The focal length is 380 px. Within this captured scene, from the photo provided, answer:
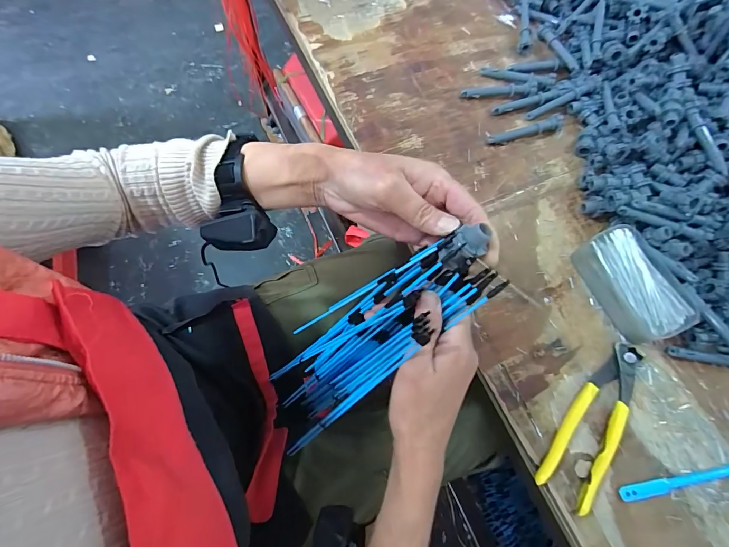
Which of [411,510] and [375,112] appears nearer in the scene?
[411,510]

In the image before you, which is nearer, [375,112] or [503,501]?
[375,112]

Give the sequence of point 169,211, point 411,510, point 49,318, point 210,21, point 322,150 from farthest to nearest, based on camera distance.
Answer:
point 210,21
point 169,211
point 322,150
point 411,510
point 49,318

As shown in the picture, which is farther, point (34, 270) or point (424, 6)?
point (424, 6)

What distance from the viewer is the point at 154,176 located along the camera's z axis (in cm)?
34.7

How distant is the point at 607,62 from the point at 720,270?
11.79 inches

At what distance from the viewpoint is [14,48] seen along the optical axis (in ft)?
5.304

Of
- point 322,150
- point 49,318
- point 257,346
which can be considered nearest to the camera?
point 49,318

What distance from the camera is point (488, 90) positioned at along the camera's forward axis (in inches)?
20.09

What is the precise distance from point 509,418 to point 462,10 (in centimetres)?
57.0

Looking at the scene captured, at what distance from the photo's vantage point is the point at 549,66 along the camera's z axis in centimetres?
52.6

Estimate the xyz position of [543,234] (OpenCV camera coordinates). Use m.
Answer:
(0.208, -0.046, 0.444)

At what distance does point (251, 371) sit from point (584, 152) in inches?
19.61

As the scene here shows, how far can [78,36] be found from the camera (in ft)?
5.255

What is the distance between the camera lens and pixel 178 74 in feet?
5.176

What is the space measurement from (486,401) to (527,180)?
26.8 cm

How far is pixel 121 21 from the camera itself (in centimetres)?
165.1

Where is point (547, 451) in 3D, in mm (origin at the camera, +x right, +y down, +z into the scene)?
(172, 167, 359)

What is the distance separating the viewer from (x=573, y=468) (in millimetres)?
356

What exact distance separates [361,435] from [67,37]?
2073mm

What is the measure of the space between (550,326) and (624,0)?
0.468 m

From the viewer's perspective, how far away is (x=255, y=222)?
1.070 ft

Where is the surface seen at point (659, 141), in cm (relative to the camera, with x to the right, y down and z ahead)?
(33.8, -15.1, 43.9)
